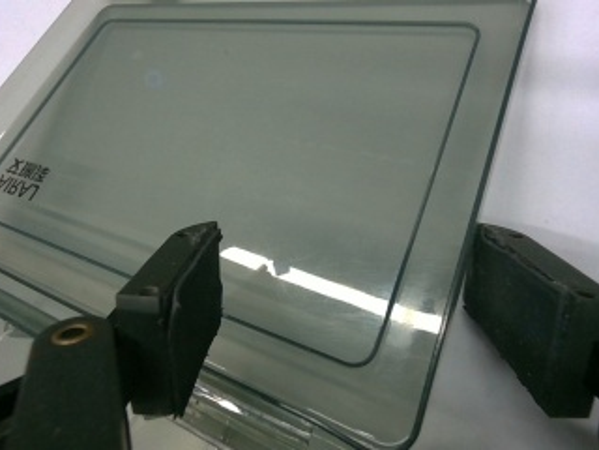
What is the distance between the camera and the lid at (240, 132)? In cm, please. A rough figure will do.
15cm
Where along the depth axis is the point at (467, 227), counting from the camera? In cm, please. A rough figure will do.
11cm
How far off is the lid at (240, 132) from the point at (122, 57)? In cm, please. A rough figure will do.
8cm
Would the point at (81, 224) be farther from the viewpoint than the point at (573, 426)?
Yes
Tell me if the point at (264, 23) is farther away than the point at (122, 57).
No
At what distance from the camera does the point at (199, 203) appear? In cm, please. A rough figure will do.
14cm
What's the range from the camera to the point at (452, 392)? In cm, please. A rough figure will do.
10cm
